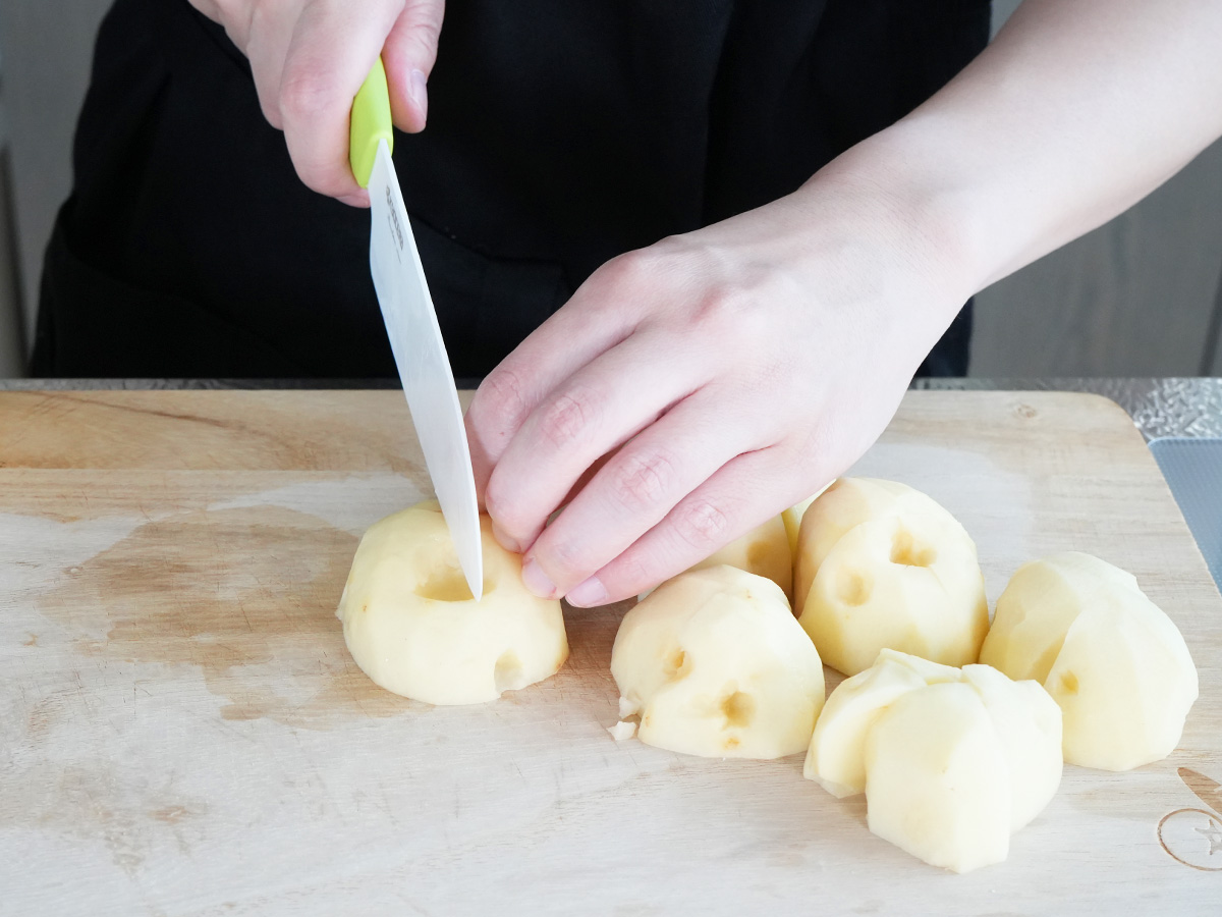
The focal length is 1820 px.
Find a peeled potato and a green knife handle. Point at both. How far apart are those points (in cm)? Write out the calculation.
Peeled potato: pixel (940, 754), depth ≈ 54.3 cm
Green knife handle: pixel (369, 123), depth ≈ 59.2 cm
Gap across the image ≈ 26.5 cm
Depth gap = 59.2 − 54.3 = 4.9 cm
Straight-line distance = √(gap across the image² + depth gap²) = √(26.5² + 4.9²) = 26.9 cm
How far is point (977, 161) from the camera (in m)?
0.614
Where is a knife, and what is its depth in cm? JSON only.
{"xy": [414, 325], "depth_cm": 58.5}
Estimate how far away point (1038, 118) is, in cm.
62.3
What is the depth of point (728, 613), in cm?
58.7
